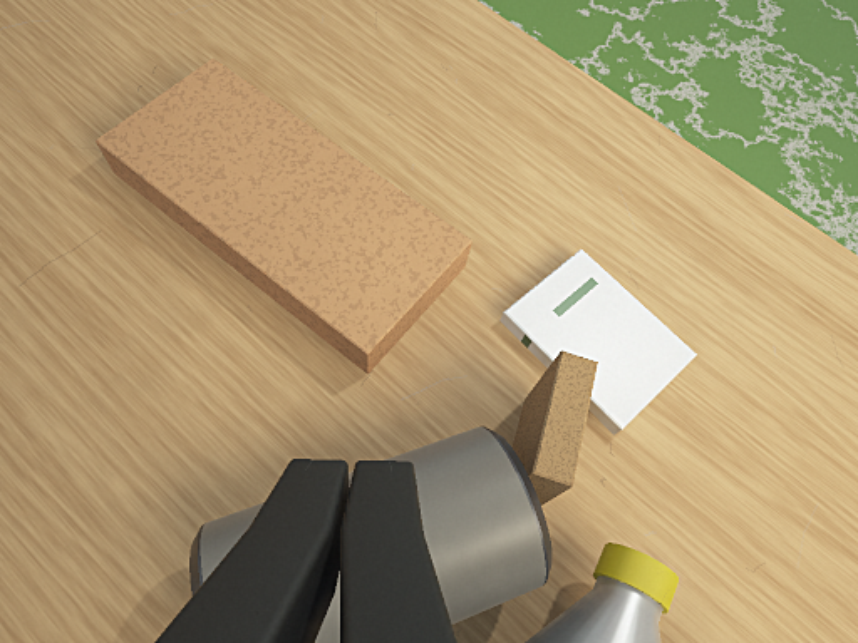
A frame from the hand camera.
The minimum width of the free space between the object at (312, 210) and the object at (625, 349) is 33 mm.
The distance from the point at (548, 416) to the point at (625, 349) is 95 mm.
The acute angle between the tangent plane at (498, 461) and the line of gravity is 66°.
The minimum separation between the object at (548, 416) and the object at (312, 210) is 68 mm.
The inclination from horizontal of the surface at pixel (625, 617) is 30°.
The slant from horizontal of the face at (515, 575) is 50°.
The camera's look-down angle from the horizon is 64°.
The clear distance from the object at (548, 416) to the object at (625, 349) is 13 mm.
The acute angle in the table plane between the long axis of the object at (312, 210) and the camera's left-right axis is 38°.
